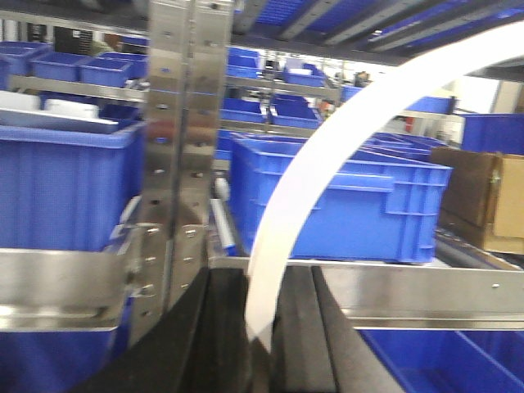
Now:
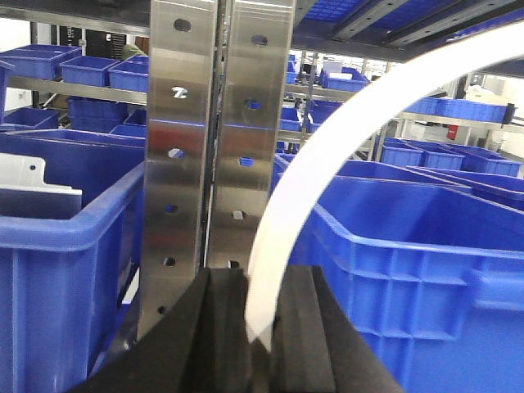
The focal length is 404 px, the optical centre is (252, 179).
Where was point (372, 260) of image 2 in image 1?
hidden
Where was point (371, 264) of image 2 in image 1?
hidden
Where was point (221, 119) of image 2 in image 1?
[183, 101]
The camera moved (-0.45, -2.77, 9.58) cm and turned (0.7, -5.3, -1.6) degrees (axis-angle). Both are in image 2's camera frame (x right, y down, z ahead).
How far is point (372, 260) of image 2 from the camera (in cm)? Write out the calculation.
Same point in image 1: hidden, so can't triangulate
Depth ~ 28.6 cm
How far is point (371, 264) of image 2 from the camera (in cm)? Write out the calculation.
Same point in image 1: hidden, so can't triangulate
Depth ~ 28.8 cm
